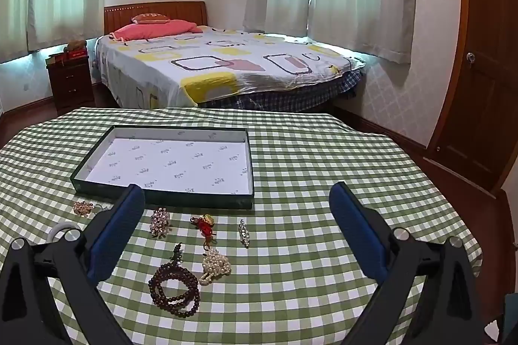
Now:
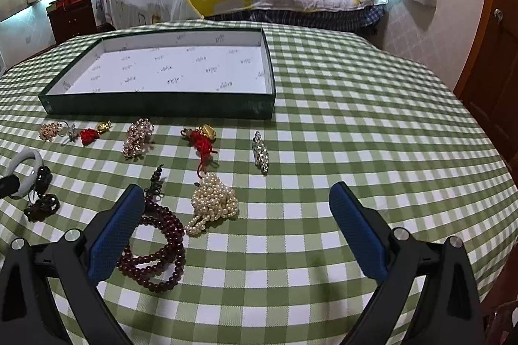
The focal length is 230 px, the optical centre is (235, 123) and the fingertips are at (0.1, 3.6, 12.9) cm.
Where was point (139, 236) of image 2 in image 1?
[169, 285]
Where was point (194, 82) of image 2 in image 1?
[195, 177]
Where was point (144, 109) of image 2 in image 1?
[161, 200]
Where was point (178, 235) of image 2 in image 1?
[195, 284]
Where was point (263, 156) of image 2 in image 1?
[245, 236]
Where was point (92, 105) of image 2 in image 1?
[118, 193]
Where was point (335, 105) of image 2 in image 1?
[299, 194]
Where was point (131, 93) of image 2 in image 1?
[152, 191]
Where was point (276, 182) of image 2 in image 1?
[254, 252]
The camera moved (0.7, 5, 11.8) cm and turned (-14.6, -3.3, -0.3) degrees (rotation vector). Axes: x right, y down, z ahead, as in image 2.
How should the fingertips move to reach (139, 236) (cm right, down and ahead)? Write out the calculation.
Match in image 1: (169, 285)
Lens distortion: too large to triangulate
Estimated depth ~ 15.2 cm
Right of the camera ~ -7.5 cm
Down from the camera ~ 8.8 cm
From the fingertips = (right, down, depth) - fingertips = (-7.5, 8.8, 15.2) - (0.1, 3.6, 12.9) = (-7.6, 5.2, 2.3) cm
Between the fingers? no
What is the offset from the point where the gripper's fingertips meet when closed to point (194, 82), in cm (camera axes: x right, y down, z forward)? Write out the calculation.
Match in image 1: (195, 177)
Lens distortion: too large to triangulate
Estimated depth ~ 31.2 cm
Right of the camera = (x - centre x) * depth / focal length = (194 - 235) * 31.2 / 230 = -5.6 cm
Down from the camera = (y - centre y) * depth / focal length = (82 - 123) * 31.2 / 230 = -5.6 cm
From the fingertips = (right, down, depth) - fingertips = (-5.6, -5.6, 31.2) - (0.1, 3.6, 12.9) = (-5.7, -9.2, 18.3) cm
Between the fingers? no
